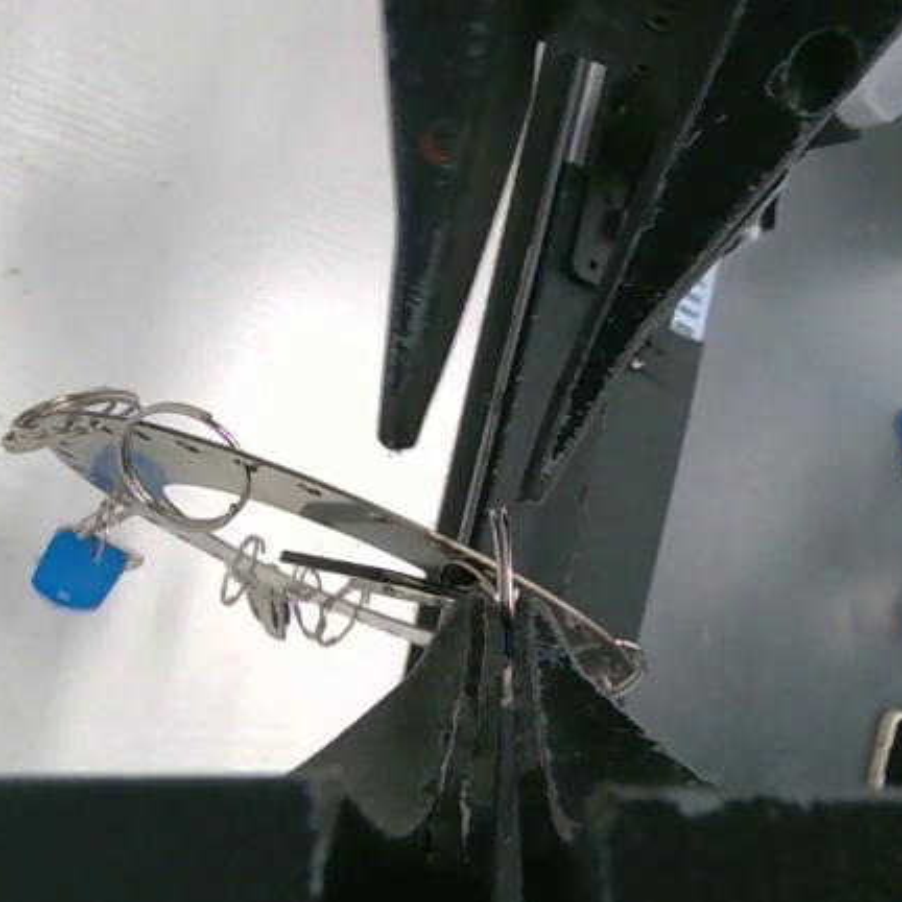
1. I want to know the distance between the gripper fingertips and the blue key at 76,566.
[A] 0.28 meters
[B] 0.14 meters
[A] 0.28 meters
